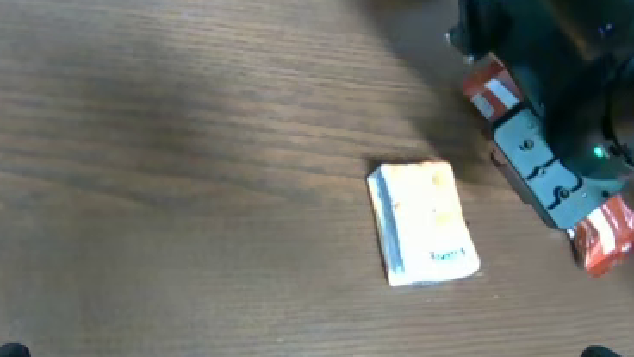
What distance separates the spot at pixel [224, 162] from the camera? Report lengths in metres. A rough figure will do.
0.35 metres
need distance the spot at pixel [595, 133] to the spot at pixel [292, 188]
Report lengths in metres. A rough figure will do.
0.18 metres
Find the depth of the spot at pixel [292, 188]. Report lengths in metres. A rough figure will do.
0.36 metres
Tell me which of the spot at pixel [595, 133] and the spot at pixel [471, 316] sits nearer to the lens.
the spot at pixel [595, 133]
